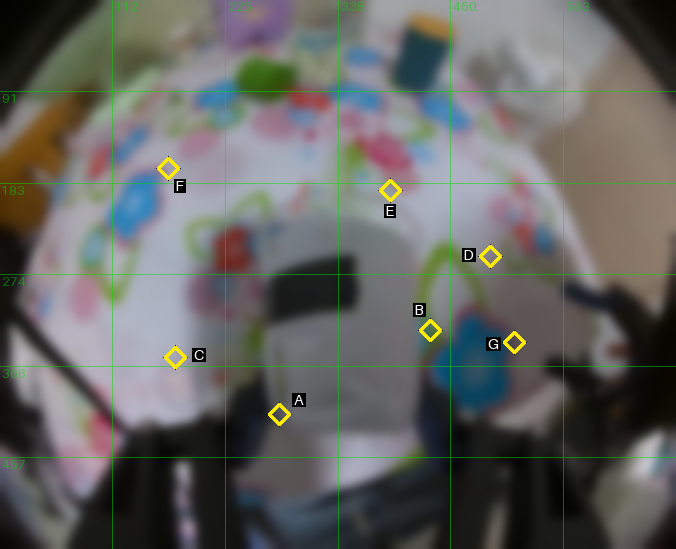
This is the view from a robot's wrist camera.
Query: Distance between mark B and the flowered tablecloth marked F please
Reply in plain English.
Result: I'd say 0.287 m.
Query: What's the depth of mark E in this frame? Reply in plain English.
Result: Looks like 0.205 m.
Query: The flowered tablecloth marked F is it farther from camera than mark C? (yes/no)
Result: yes
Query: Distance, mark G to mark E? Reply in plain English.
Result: Roughly 0.168 m in a straight line.
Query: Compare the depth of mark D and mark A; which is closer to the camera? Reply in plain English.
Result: Mark A is the nearer one.
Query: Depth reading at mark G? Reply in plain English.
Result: Maybe 0.181 m.
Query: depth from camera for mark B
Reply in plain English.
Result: The camera is 0.180 m from mark B.
